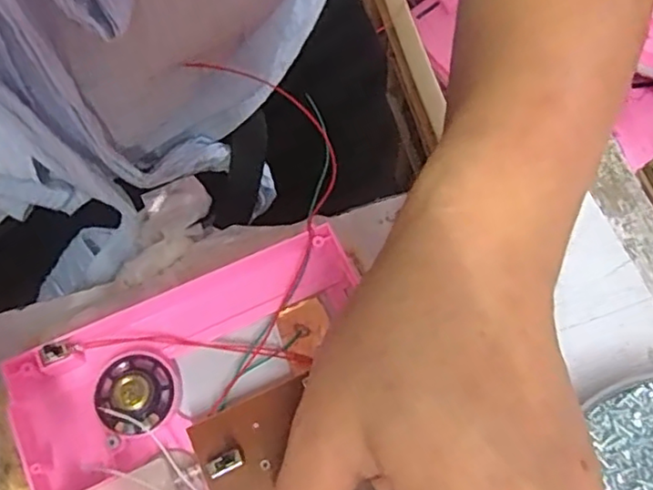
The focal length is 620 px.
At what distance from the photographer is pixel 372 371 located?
0.512 ft

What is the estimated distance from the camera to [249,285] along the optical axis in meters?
0.244

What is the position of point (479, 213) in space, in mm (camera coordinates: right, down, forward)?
(43, -9, 174)

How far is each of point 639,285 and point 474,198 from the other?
0.514ft

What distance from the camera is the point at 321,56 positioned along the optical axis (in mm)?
477

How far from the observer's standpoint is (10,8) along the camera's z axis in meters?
0.197

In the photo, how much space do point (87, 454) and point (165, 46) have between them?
15.9 cm

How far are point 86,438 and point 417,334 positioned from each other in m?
0.139

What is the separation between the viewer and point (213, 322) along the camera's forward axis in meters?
0.240

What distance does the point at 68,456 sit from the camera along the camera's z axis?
0.223 metres

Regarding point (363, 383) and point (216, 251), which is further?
point (216, 251)

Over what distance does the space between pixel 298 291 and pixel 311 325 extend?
0.014 metres

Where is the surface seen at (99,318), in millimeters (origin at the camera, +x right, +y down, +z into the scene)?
(-86, 28, 233)

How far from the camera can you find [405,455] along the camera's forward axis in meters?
0.146

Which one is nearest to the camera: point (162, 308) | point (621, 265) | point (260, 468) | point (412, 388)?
point (412, 388)

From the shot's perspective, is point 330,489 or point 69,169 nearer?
point 330,489

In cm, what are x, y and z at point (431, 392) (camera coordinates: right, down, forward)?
(2.5, 3.5, 14.8)

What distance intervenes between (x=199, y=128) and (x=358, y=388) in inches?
9.00

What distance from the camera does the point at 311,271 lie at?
24.5 centimetres

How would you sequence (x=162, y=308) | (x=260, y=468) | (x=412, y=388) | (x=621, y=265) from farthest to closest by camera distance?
(x=621, y=265) → (x=162, y=308) → (x=260, y=468) → (x=412, y=388)

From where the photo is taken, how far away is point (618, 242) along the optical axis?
0.296 metres

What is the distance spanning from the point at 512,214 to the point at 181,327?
0.131 meters

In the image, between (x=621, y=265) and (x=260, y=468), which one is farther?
(x=621, y=265)
